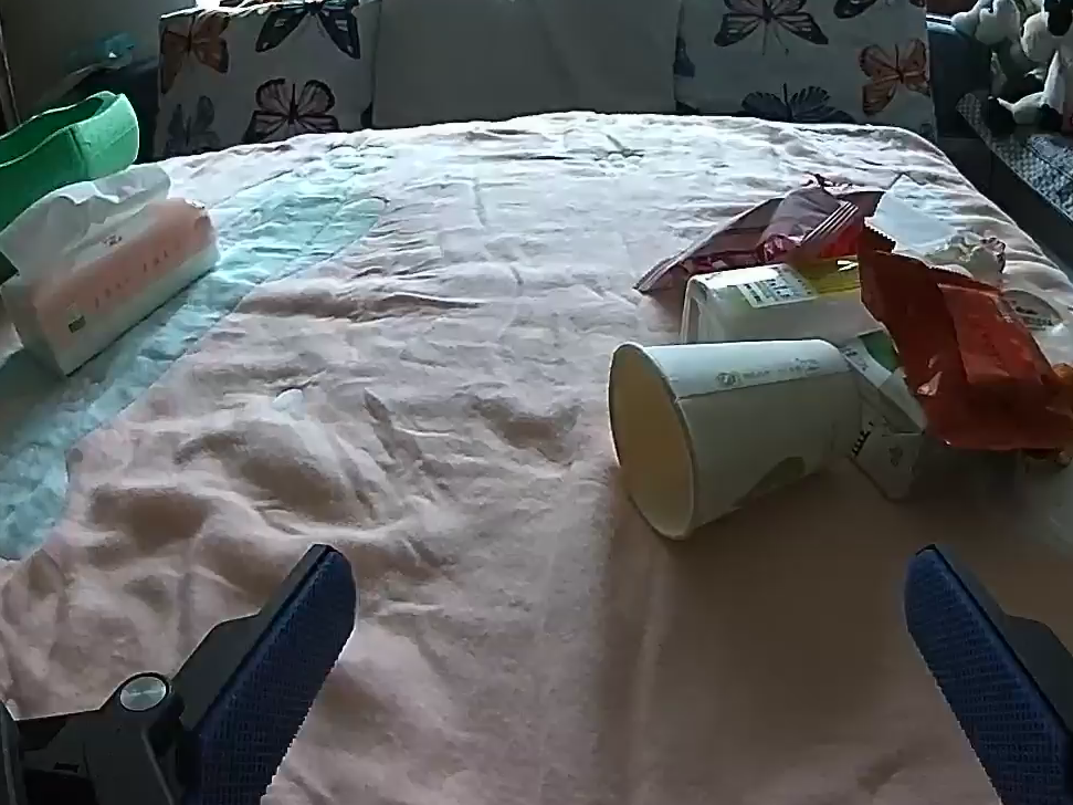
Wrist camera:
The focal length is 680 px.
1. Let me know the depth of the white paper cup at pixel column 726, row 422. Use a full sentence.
From the look of it, the white paper cup at pixel column 726, row 422 is 22.7 centimeters from the camera.
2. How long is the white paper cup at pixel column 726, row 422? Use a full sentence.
The longest side of the white paper cup at pixel column 726, row 422 is approximately 9.6 centimeters.
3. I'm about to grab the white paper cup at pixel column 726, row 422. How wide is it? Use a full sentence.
The breadth of the white paper cup at pixel column 726, row 422 is about 6.1 centimeters.
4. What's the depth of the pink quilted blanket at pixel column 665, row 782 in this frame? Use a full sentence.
Seen from the camera, the pink quilted blanket at pixel column 665, row 782 lies at a depth of 17.4 centimeters.
